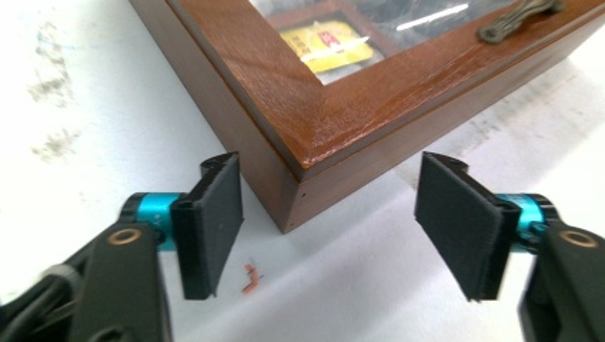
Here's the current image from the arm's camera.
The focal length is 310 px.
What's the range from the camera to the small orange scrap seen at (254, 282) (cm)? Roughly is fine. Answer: 13
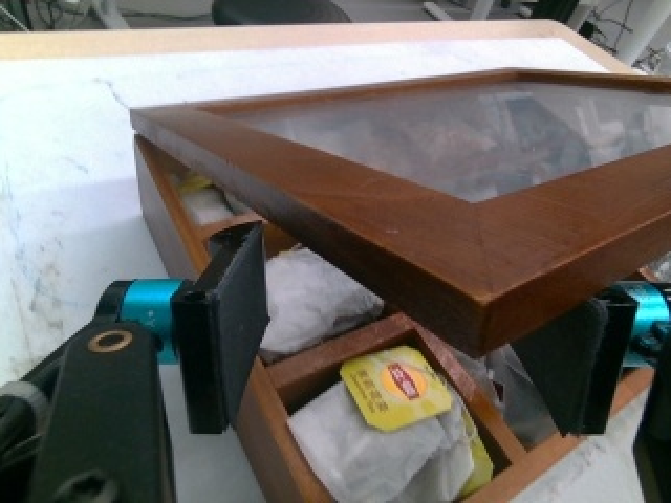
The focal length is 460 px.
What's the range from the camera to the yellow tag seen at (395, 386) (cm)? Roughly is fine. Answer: 15
